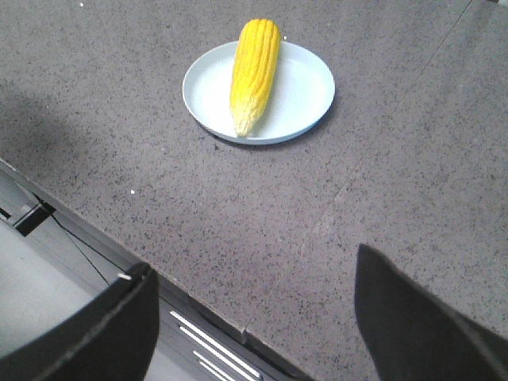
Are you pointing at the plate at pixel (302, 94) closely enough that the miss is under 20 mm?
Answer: no
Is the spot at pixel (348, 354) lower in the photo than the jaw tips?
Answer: yes
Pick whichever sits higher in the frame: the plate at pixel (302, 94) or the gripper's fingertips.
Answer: the plate at pixel (302, 94)
